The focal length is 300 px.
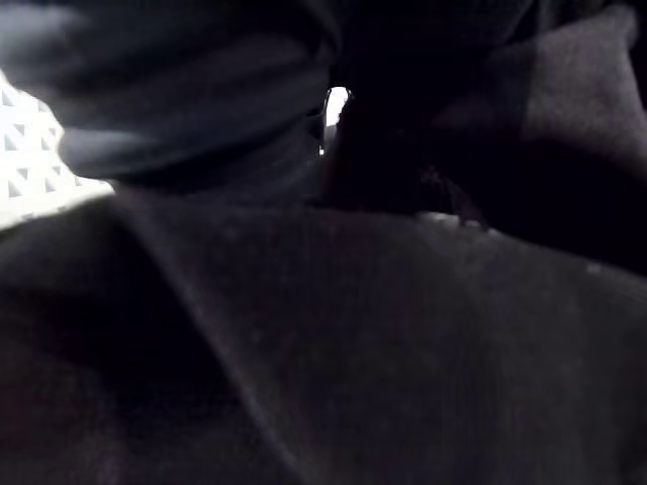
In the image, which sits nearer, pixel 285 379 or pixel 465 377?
pixel 285 379

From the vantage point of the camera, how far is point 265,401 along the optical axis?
0.036 meters

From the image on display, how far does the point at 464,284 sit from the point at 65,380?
58 millimetres

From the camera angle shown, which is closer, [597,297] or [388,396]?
[388,396]

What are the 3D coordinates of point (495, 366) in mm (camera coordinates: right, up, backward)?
(39, -24, -66)

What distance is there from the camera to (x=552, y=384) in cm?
6.3

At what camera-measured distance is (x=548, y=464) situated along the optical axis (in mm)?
62

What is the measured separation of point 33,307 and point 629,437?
9.2 cm

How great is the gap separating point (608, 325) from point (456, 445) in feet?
0.129

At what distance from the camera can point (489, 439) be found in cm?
6.6

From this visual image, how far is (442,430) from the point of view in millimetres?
66

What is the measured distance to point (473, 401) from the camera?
68 mm

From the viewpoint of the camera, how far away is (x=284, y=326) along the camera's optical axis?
4.1 centimetres

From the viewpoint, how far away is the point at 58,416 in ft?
0.098

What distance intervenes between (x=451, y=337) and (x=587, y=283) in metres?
0.044

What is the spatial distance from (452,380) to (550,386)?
2.1 cm

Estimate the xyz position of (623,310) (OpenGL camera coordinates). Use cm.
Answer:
(6.6, -1.2, -6.5)

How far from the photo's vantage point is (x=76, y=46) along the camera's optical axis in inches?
2.49

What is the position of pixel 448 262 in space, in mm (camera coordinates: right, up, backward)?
(28, -2, -65)
